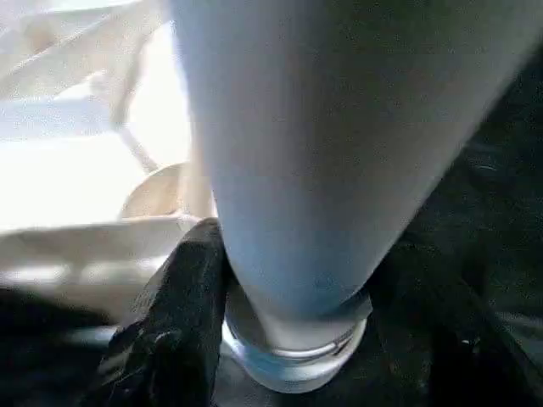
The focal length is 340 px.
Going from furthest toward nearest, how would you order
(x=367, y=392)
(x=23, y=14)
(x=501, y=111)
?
(x=23, y=14)
(x=501, y=111)
(x=367, y=392)

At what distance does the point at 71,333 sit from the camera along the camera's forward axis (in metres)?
0.164

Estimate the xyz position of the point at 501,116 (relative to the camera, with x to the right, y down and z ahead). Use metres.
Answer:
(0.170, -0.066, 0.247)

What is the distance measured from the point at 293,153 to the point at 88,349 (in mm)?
161

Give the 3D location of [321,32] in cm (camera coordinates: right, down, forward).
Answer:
(0.5, -1.9, 3.7)

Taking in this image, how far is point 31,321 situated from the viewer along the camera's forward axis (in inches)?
6.64

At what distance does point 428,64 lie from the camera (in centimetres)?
4.0

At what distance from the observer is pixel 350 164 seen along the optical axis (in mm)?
49

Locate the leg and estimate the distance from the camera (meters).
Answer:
(323, 153), 0.048 meters

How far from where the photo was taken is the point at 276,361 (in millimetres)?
112

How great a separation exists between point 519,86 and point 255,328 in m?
0.297

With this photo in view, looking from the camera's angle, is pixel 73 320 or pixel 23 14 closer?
pixel 73 320

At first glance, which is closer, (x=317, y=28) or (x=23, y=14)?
(x=317, y=28)

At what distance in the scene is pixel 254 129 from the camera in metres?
0.048

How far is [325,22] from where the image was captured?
0.036 metres

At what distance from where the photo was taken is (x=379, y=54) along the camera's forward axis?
1.51 inches

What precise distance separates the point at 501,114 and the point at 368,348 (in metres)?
0.208
